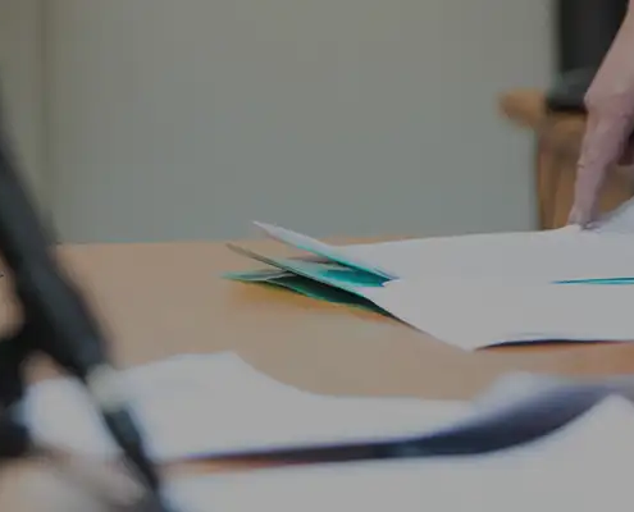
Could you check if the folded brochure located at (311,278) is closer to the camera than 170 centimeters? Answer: yep
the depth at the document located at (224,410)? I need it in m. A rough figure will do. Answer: 0.97 meters
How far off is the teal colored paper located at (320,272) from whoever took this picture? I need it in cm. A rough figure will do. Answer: 127 centimeters
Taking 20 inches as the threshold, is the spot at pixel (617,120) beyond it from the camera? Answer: yep
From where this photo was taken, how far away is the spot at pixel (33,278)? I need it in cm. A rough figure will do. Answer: 74 centimeters
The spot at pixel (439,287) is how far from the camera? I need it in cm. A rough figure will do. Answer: 123 centimeters
